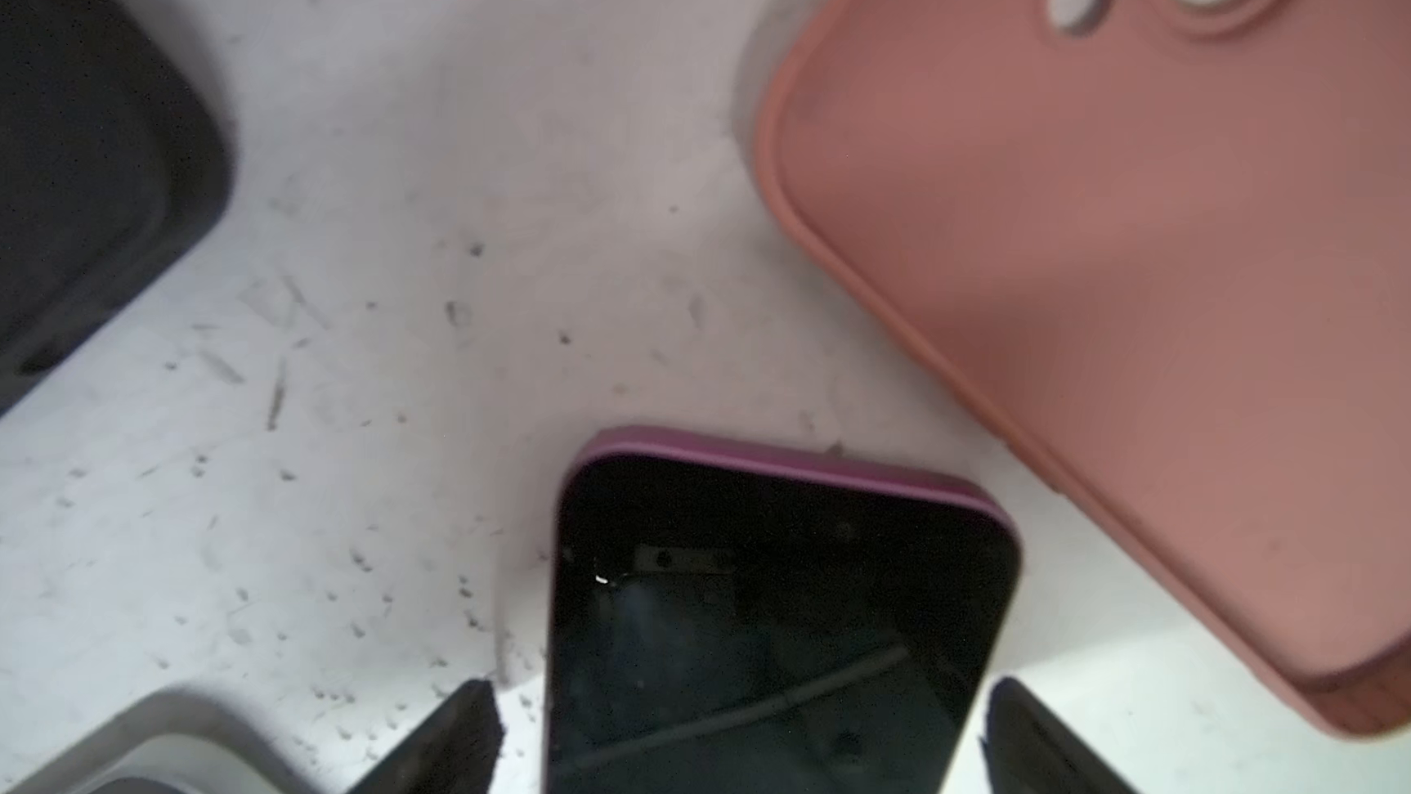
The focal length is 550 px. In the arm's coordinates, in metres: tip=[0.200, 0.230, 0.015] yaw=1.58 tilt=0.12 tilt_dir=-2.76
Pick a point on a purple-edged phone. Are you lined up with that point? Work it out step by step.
Purple-edged phone: at (774, 673)
Spot straight below the gripper: (736, 704)
Error right in the image ≈ 0.006 m
Error up in the image ≈ 0.006 m
Image right, in the arm's axes = (cos(yaw), sin(yaw)) = (cos(1.58), sin(1.58)) = (-0.009, 1.000)
Image up, in the arm's axes = (-sin(yaw), cos(yaw)) = (-1.000, -0.009)
Move = error right · image right + error up · image up = 0.006 · (-0.009, 1.000) + 0.006 · (-1.000, -0.009) = (-0.006, 0.006) m
Target = tip + move = (0.200, 0.230) + (-0.006, 0.006) = (0.194, 0.236) m
Length of the move = √((-0.006)² + 0.006²) = 0.008 m
Lined up (within 0.02 m)? 0.008 < 0.02, so yes
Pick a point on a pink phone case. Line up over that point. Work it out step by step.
Pink phone case: at (1148, 290)
Spot straight below the gripper: (736, 704)
Error right in the image ≈ 0.060 m
Error up in the image ≈ 0.065 m
Image right, in the arm's axes = (cos(yaw), sin(yaw)) = (cos(1.58), sin(1.58)) = (-0.009, 1.000)
Image up, in the arm's axes = (-sin(yaw), cos(yaw)) = (-1.000, -0.009)
Move = error right · image right + error up · image up = 0.060 · (-0.009, 1.000) + 0.065 · (-1.000, -0.009) = (-0.066, 0.059) m
Target = tip + move = (0.200, 0.230) + (-0.066, 0.059) = (0.134, 0.289) m
Length of the move = √((-0.066)² + 0.059²) = 0.089 m
Lined up before the move (within 0.02 m)? 0.089 ≥ 0.02, so no
